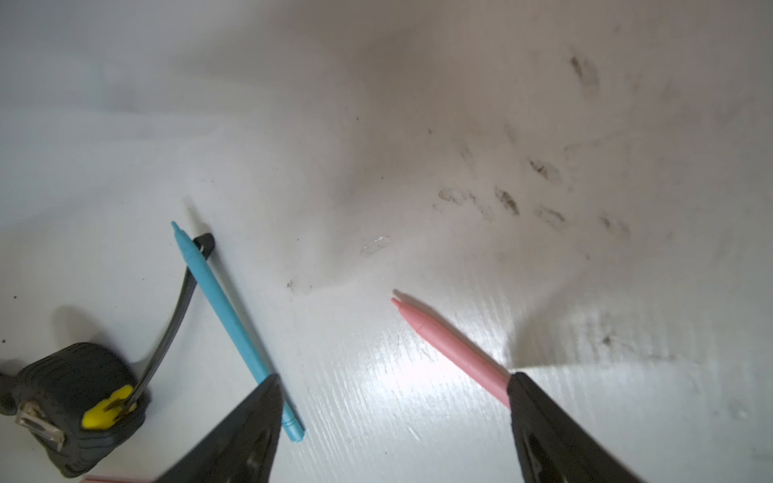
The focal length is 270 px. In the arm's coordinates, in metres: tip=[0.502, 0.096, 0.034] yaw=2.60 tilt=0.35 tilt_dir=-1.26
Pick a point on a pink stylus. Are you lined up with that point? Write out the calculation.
Pink stylus: pixel (451, 343)
Going straight down, the gripper lands at: (403, 356)
Offset right in the image ≈ 0.019 m
Offset up in the image ≈ 0.010 m
Image right, in the arm's axes = (cos(yaw), sin(yaw)) = (cos(2.60), sin(2.60)) = (-0.857, 0.516)
Image up, in the arm's axes = (-sin(yaw), cos(yaw)) = (-0.516, -0.857)
Move = offset right * image right + offset up * image up = 0.019 * (-0.857, 0.516) + 0.010 * (-0.516, -0.857) = (-0.021, 0.001) m
Goal = tip + move = (0.502, 0.096) + (-0.021, 0.001) = (0.481, 0.097) m
Length of the move = sqrt((-0.021)^2 + 0.001^2) = 0.021 m
Lined up (within 0.02 m)? 0.021 >= 0.02, so no
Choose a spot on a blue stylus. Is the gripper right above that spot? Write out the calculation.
Blue stylus: pixel (226, 309)
Going straight down, the gripper lands at: (403, 356)
Offset right in the image ≈ -0.083 m
Offset up in the image ≈ 0.011 m
Image right, in the arm's axes = (cos(yaw), sin(yaw)) = (cos(2.60), sin(2.60)) = (-0.857, 0.516)
Image up, in the arm's axes = (-sin(yaw), cos(yaw)) = (-0.516, -0.857)
Move = offset right * image right + offset up * image up = -0.083 * (-0.857, 0.516) + 0.011 * (-0.516, -0.857) = (0.065, -0.052) m
Goal = tip + move = (0.502, 0.096) + (0.065, -0.052) = (0.567, 0.044) m
Length of the move = sqrt(0.065^2 + (-0.052)^2) = 0.083 m
Lined up (within 0.02 m)? 0.083 >= 0.02, so no
